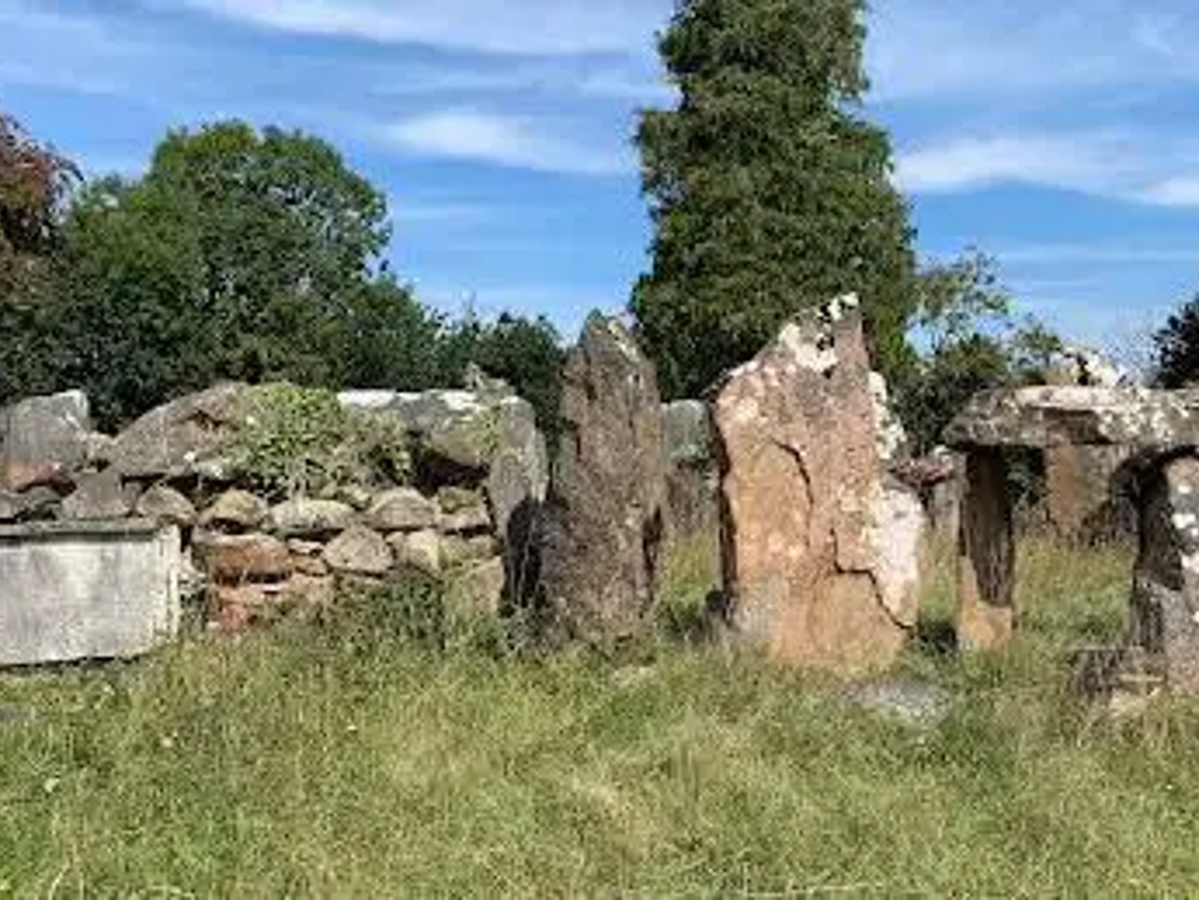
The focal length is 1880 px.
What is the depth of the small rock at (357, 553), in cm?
978.1
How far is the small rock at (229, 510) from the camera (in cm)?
970.3
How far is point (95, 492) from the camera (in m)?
9.55
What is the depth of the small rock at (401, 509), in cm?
991.4
